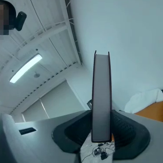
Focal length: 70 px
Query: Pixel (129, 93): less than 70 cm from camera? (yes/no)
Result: no
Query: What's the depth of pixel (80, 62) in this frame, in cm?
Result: 295.7 cm
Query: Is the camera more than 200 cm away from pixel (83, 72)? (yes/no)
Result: yes
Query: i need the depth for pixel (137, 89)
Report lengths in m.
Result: 0.663 m
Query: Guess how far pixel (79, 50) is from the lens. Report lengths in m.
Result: 2.344 m
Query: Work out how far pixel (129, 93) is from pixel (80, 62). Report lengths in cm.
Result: 249.2 cm
